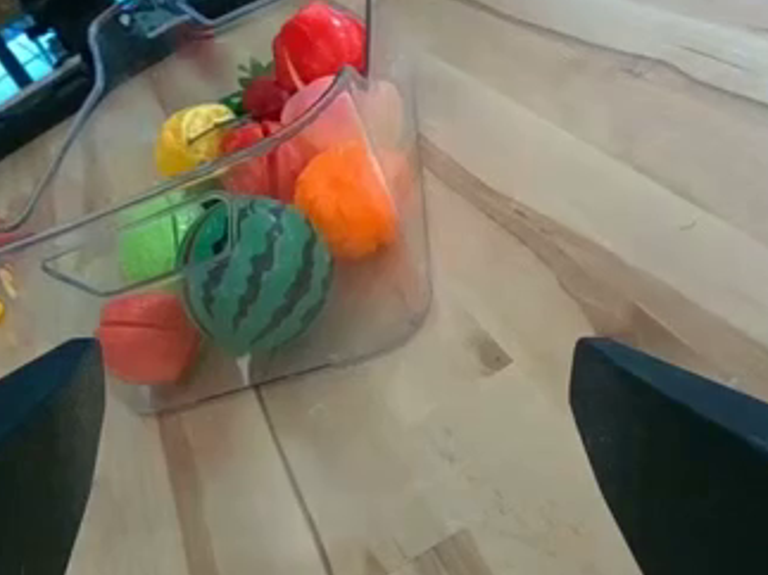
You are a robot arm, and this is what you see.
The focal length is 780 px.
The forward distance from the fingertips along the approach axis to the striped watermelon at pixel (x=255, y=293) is 6.5 inches.
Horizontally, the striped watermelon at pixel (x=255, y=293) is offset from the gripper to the left.
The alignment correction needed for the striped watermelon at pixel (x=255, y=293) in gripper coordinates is 0.9 inches left and 2.4 inches down.
